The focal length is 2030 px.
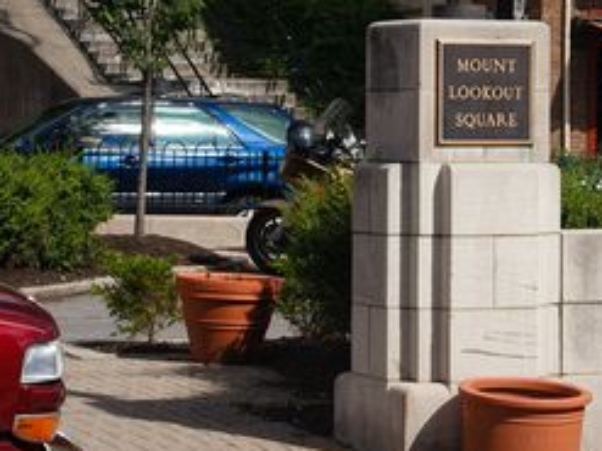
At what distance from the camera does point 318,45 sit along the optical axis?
120 feet

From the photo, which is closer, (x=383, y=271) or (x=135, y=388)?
(x=383, y=271)

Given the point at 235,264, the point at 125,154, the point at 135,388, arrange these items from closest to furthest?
the point at 135,388 < the point at 235,264 < the point at 125,154

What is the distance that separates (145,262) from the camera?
1486 centimetres

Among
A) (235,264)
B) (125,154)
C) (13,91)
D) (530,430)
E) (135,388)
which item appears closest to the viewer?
(530,430)

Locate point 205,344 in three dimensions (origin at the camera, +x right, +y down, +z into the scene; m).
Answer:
(-0.64, 0.80, 13.93)

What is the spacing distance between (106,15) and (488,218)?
14.1 metres

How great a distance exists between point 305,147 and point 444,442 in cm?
979

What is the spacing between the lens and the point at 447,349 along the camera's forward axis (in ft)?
35.2

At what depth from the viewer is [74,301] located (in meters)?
18.8

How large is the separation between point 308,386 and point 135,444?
1874mm

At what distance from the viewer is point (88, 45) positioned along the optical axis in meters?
37.0

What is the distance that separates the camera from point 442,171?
10.7m

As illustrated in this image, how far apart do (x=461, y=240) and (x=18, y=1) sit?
28.7 m

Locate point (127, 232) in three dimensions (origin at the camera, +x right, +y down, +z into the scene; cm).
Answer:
(-214, 8, 2555)

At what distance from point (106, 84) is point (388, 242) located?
2566cm

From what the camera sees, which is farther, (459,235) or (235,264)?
(235,264)

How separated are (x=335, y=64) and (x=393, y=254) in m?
26.0

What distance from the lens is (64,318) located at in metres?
17.7

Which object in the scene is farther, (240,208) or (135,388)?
(240,208)

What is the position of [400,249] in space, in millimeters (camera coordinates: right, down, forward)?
(529, 130, 10809)

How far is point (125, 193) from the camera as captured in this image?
93.6 ft

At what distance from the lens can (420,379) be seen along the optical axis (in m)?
10.8
